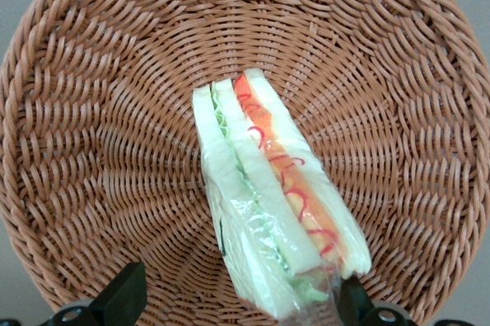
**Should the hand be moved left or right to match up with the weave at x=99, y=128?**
left

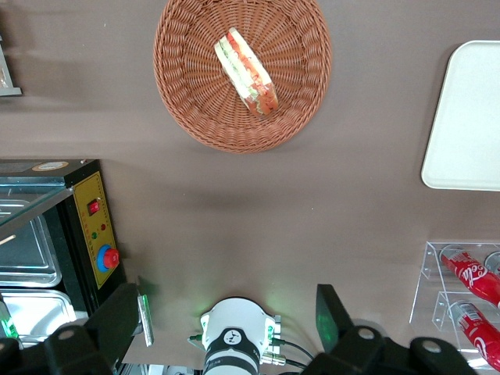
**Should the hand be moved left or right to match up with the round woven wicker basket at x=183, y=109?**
left

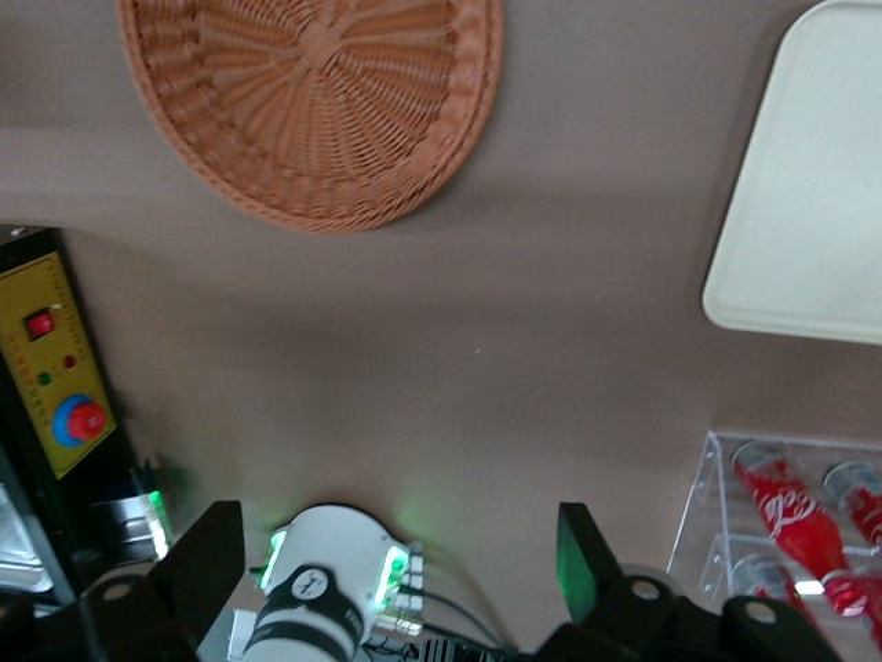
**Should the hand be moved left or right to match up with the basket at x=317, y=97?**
left

